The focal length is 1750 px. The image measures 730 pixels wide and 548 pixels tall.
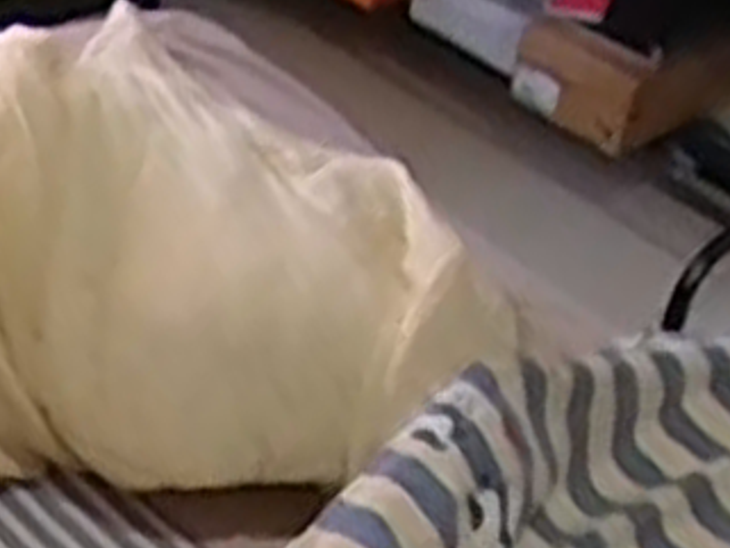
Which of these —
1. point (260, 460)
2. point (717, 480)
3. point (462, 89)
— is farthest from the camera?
point (462, 89)

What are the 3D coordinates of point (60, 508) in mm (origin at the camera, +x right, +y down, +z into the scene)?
(-258, 199, 1473)

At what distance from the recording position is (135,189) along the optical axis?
150.6 cm

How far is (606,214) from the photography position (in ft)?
8.725

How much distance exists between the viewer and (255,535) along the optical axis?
143.9 centimetres

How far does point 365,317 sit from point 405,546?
0.720 feet

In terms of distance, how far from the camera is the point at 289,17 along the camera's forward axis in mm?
2849

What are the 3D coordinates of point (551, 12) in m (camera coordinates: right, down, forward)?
(0.263, -0.371, 2.511)

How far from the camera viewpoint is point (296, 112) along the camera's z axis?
2085 millimetres

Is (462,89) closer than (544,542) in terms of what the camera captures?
No

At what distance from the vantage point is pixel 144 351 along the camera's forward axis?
1.395m

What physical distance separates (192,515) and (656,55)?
1228mm

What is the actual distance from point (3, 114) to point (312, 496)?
1.340 feet

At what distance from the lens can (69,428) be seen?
144.6 cm

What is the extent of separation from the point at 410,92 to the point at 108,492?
1.433 m

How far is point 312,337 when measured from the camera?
4.593 feet

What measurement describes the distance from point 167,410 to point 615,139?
1.251 meters

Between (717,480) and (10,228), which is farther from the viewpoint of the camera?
(717,480)

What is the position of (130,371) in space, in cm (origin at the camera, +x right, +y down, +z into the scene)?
(-18.9, 7.9, 140.5)

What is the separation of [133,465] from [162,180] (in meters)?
0.254

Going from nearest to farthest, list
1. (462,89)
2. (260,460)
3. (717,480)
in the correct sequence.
(260,460), (717,480), (462,89)

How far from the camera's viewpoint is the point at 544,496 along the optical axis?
149.4 cm
